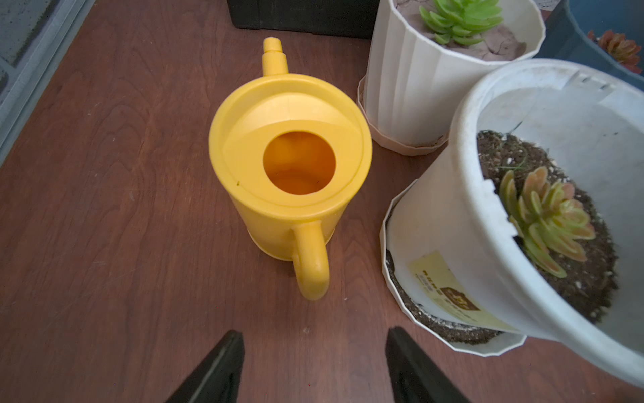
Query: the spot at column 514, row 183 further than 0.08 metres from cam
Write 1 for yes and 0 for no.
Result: 1
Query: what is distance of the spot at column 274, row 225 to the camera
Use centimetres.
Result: 12.3 centimetres.
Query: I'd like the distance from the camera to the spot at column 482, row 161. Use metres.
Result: 0.163 metres.
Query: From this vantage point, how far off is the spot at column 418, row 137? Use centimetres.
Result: 24.2 centimetres.
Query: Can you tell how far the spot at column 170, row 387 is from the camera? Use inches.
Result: 6.9 inches.
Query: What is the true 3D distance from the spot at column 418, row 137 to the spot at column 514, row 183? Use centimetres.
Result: 10.5 centimetres.
